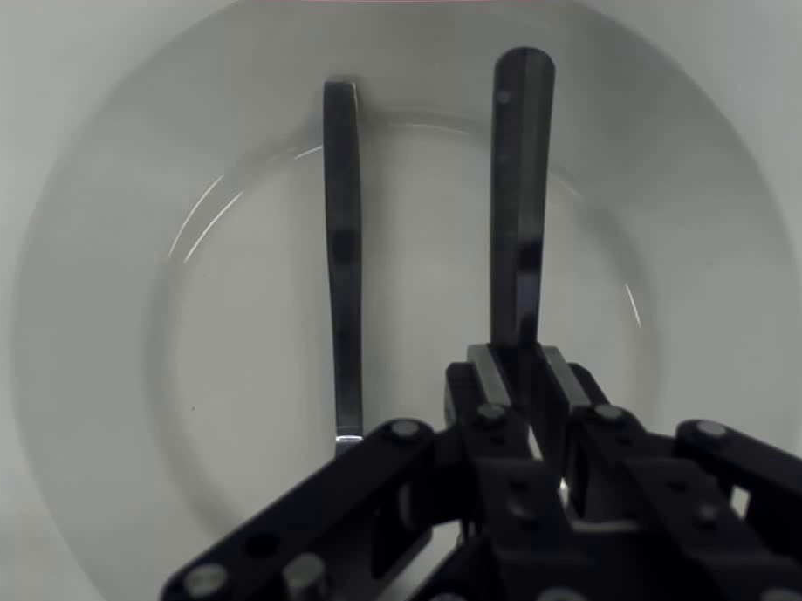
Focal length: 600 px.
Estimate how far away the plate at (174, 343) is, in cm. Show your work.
Physical size: about 24.8 cm
Edges: (14, 365), (751, 158)
Size in pixels = sqrt((751 - 14)^2 + (365 - 158)^2) = 766 px
Distance = focal length * physical size / size in pixels = 600 * 24.8 / 766 = 19.4 cm
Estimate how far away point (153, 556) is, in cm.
21.7
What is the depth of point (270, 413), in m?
0.218
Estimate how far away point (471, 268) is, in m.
0.207
